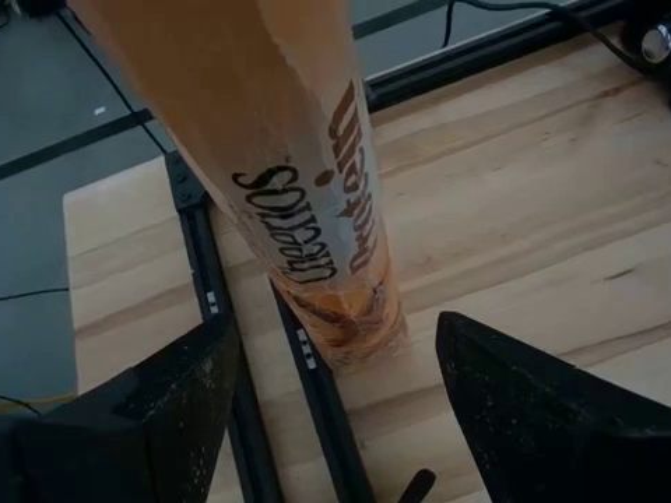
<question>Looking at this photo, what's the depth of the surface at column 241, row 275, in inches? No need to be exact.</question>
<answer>13in from the camera.</answer>
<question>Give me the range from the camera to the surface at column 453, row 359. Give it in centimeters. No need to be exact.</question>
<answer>I'd say 10cm.</answer>
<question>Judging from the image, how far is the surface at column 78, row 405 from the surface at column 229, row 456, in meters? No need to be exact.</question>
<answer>About 0.25m.</answer>
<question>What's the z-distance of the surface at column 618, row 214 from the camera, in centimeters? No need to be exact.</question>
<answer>The camera is 33cm from the surface at column 618, row 214.</answer>
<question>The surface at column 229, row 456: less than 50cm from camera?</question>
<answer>yes</answer>
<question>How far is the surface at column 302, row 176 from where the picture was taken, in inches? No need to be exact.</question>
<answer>Roughly 3in.</answer>
